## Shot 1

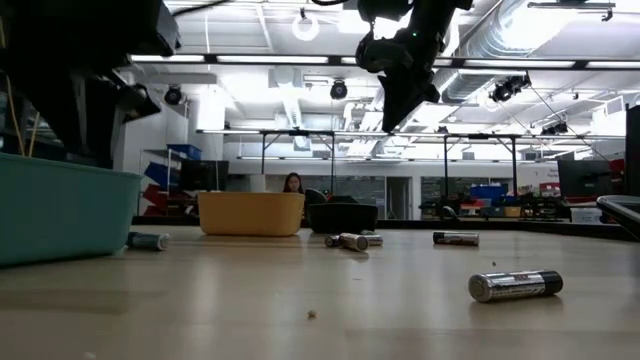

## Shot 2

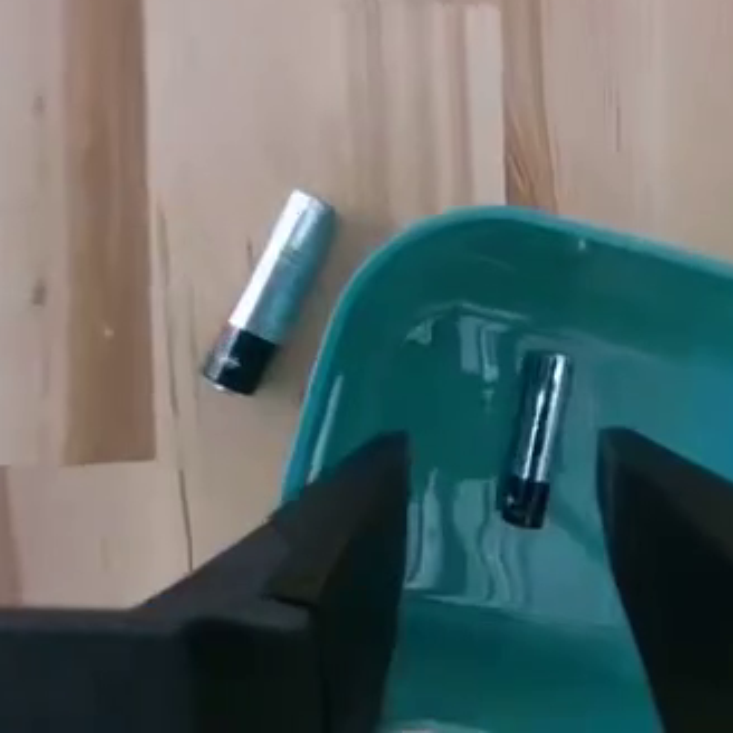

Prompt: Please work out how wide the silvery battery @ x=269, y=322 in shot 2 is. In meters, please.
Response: 0.013 m.

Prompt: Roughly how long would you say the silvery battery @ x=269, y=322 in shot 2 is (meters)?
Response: 0.050 m.

